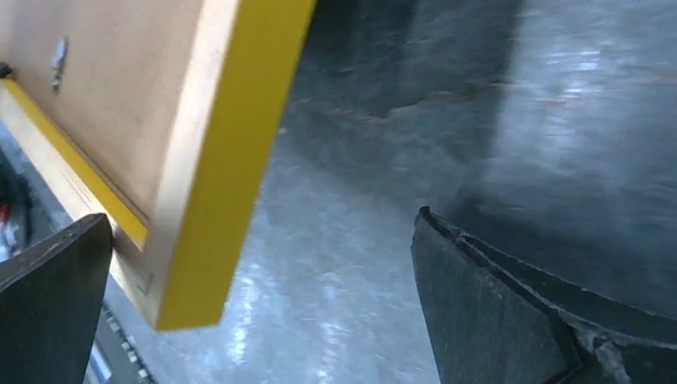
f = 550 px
The picture puts the point at (x=121, y=304) at a depth of 14.2 inches.
Of the point at (x=247, y=261) and the point at (x=176, y=73), the camera is closer to the point at (x=176, y=73).
Looking through the camera, the point at (x=96, y=194) is about 6.4 inches away.
From the lens, the point at (x=541, y=144) is about 5.3 inches away.
In the depth comparison of the point at (x=634, y=54) and the point at (x=368, y=44), the closer one is the point at (x=634, y=54).
